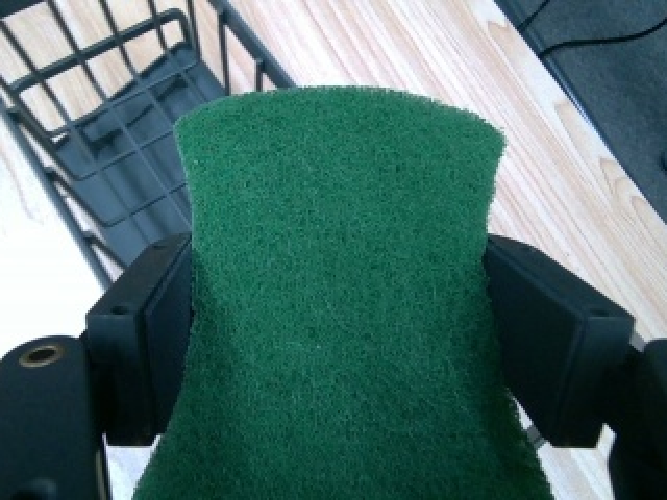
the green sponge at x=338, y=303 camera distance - 0.083m
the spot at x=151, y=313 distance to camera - 0.067m
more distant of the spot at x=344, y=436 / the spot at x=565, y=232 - The spot at x=565, y=232
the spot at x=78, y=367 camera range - 0.060m
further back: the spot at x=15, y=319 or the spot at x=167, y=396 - The spot at x=15, y=319
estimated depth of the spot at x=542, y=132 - 0.303m
